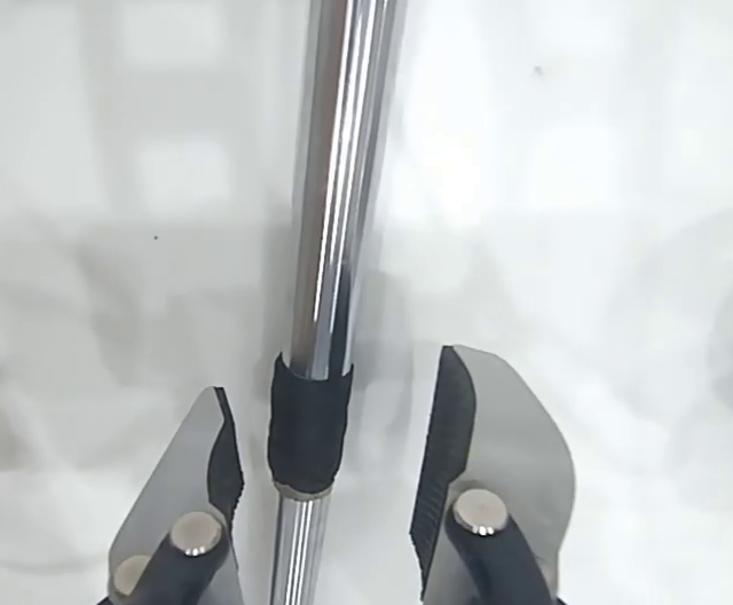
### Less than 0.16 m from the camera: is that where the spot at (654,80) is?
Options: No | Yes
Yes

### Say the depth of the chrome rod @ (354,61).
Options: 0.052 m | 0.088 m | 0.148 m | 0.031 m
0.088 m

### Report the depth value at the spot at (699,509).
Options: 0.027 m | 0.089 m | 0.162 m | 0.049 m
0.162 m

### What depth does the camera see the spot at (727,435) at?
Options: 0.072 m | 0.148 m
0.148 m

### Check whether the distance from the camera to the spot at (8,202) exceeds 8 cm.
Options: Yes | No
Yes

